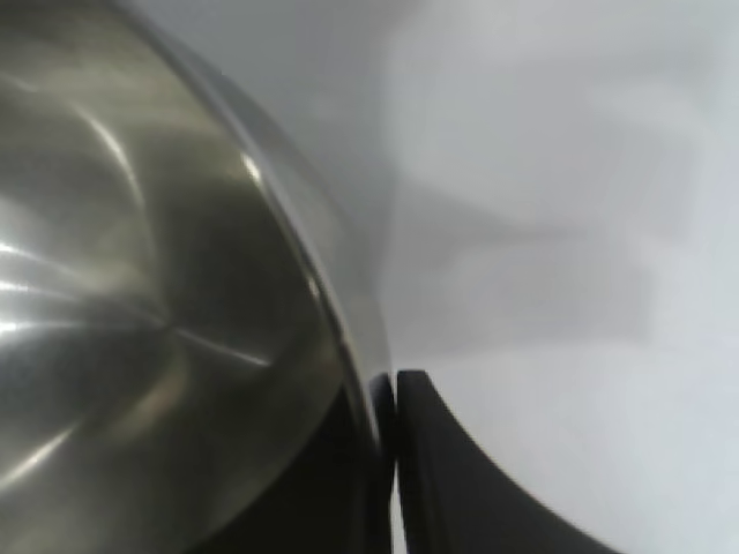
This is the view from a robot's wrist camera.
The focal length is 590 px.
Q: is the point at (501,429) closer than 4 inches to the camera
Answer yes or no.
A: no
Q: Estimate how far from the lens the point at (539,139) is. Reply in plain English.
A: About 6.4 inches.
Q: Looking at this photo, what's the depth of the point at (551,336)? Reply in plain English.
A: I'd estimate 6.4 inches.
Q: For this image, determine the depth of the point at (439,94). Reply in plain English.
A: About 6.6 inches from the camera.
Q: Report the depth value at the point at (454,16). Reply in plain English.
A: Looks like 6.6 inches.
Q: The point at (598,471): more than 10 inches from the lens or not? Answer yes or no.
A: no
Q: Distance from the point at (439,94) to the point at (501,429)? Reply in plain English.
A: 3.8 inches
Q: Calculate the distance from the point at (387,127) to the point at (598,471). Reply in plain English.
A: My estimate is 4.4 inches.
